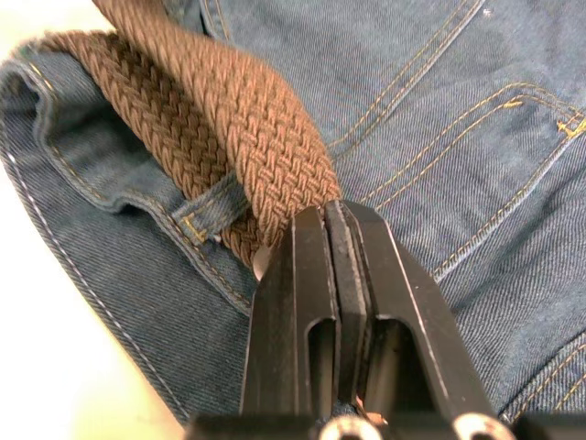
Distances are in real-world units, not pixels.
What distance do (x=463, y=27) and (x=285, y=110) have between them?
16.6cm

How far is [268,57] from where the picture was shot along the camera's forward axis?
0.187 m

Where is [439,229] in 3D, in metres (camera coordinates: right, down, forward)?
(0.058, 0.005, 0.142)

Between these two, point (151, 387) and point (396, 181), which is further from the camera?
point (396, 181)

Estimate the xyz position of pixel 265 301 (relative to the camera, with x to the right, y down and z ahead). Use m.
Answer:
(-0.005, 0.015, 0.062)

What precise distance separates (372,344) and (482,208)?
0.360 feet

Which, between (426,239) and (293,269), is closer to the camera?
(293,269)

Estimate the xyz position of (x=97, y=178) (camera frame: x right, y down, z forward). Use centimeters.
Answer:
(-7.0, -1.4, 12.9)

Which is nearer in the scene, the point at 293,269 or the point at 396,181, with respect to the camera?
the point at 293,269

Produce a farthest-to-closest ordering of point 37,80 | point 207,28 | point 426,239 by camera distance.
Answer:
point 207,28 > point 426,239 > point 37,80

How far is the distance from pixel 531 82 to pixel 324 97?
10.7cm

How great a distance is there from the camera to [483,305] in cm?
12.9

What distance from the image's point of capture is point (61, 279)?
13.5 centimetres

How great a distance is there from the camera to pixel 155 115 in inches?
4.36

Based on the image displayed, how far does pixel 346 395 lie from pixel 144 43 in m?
0.107

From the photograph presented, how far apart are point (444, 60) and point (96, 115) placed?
174 millimetres

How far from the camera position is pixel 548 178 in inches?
6.33

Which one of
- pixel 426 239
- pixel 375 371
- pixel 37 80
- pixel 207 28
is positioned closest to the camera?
pixel 375 371

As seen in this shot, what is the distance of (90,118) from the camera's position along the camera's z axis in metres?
0.127

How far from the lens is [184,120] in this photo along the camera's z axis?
11.2 cm

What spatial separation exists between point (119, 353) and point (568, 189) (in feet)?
0.638

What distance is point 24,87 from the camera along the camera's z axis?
11.7 centimetres

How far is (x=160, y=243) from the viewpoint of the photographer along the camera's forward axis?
127mm
